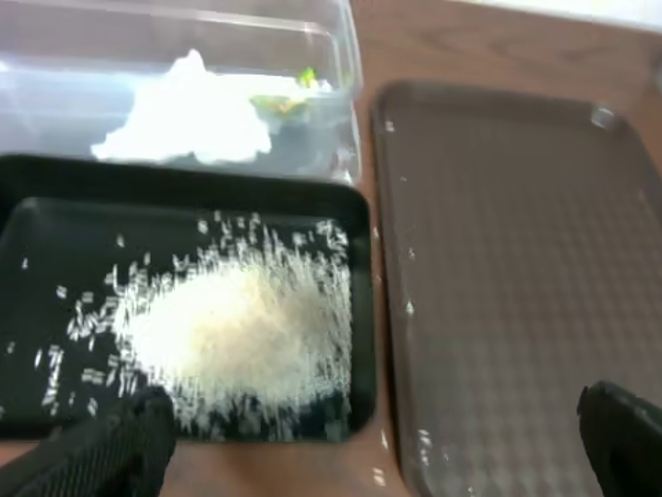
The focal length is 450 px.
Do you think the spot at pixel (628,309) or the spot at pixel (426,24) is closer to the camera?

the spot at pixel (628,309)

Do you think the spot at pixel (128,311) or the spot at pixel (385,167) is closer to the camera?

the spot at pixel (128,311)

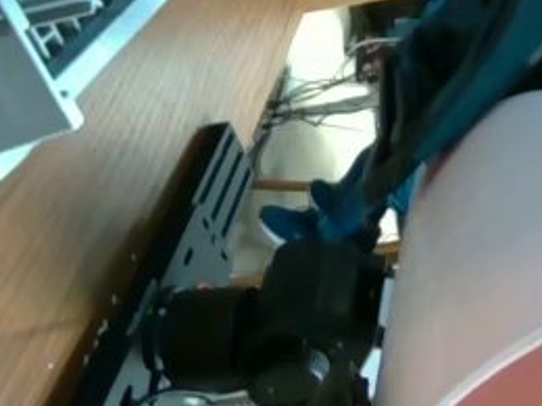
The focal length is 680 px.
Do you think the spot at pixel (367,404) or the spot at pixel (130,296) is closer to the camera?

the spot at pixel (367,404)

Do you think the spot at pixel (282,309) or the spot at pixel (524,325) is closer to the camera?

the spot at pixel (524,325)

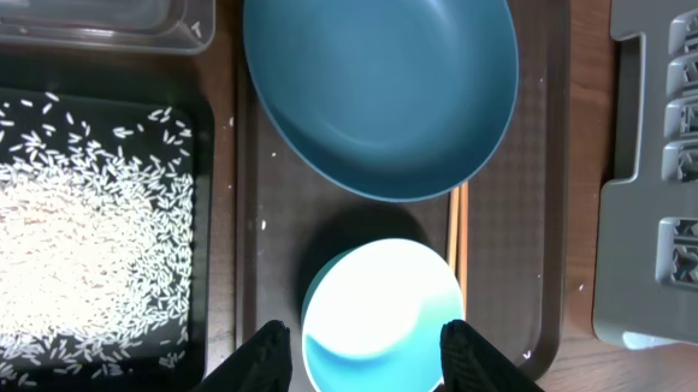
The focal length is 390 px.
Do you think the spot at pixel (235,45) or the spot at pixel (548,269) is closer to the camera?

the spot at pixel (235,45)

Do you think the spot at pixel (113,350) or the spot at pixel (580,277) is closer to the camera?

the spot at pixel (113,350)

